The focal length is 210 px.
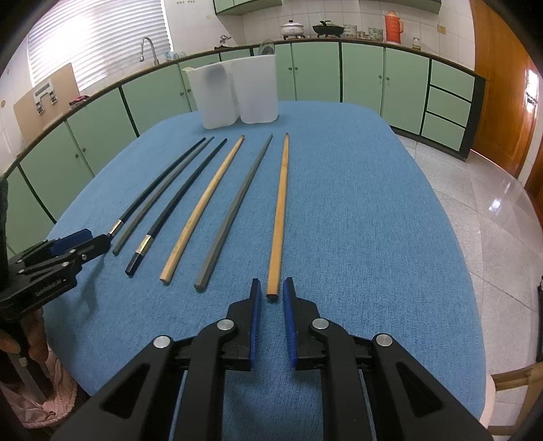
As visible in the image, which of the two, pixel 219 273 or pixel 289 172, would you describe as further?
pixel 289 172

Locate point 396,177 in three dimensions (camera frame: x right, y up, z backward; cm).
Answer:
(13.5, 5.7, -19.0)

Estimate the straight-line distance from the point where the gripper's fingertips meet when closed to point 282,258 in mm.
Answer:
22

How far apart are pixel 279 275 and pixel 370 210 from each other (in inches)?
3.79

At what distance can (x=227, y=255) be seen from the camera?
0.148 meters

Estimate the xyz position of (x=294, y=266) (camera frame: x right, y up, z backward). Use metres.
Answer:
(0.015, -0.023, -0.136)

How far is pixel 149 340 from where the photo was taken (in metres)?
0.106

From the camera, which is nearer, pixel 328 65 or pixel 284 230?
pixel 284 230

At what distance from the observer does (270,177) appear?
209mm

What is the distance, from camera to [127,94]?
3.063 ft

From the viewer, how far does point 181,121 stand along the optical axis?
431 millimetres

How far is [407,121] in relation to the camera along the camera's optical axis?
1249 mm

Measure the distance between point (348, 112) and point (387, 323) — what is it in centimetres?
38.7

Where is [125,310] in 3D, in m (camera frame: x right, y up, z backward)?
(-0.111, -0.060, -0.121)

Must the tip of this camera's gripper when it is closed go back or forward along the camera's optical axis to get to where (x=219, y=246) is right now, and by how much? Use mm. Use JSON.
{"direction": "forward", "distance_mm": 24}

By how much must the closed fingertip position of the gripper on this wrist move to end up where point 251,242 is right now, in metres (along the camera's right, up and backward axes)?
(-0.016, 0.028, -0.024)

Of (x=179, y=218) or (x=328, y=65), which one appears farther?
(x=328, y=65)

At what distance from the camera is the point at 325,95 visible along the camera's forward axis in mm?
1548

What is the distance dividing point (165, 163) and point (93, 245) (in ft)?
0.573

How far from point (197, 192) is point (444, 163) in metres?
1.681

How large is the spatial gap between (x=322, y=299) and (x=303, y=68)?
6.689 ft

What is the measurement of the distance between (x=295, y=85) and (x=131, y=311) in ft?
6.973

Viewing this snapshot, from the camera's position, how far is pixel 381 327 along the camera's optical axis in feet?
0.325

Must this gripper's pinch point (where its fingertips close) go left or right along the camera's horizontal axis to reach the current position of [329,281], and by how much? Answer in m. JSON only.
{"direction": "right", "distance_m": 0.035}

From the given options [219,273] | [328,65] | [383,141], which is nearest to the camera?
[219,273]

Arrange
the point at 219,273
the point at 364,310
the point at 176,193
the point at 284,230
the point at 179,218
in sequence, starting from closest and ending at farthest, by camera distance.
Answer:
the point at 364,310 → the point at 219,273 → the point at 284,230 → the point at 179,218 → the point at 176,193

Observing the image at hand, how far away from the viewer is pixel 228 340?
6.9 cm
